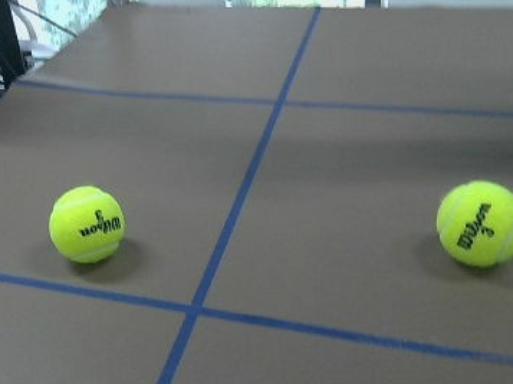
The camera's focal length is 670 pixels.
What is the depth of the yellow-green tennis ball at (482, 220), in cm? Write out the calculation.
True size ≈ 6.9 cm
Endpoints: (482, 181), (482, 266)
Apparent size = 266 - 181 = 85 px
Depth = focal length · true size / apparent size = 670 · 6.9 / 85 = 54.4 cm
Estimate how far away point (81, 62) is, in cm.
105.8
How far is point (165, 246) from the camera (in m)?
0.632
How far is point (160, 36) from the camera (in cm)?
113.0
